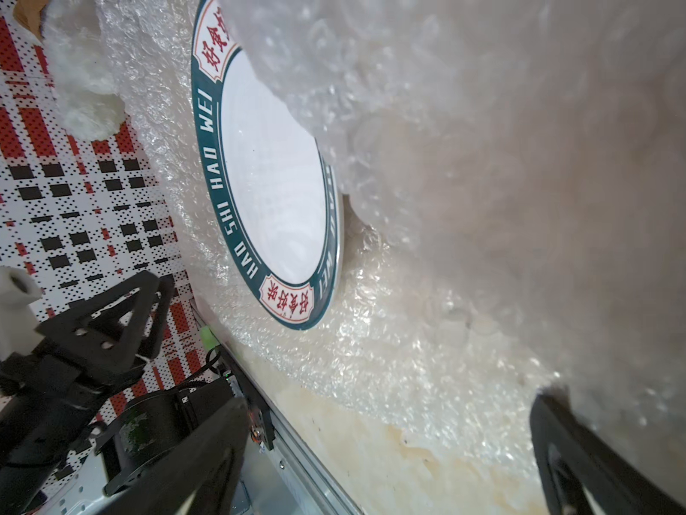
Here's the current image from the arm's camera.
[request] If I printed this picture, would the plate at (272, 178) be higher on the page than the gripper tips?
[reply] yes
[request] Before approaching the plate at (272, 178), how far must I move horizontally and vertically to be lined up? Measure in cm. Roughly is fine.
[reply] left: 7 / up: 5
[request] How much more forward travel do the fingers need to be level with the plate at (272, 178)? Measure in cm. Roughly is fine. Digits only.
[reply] 12
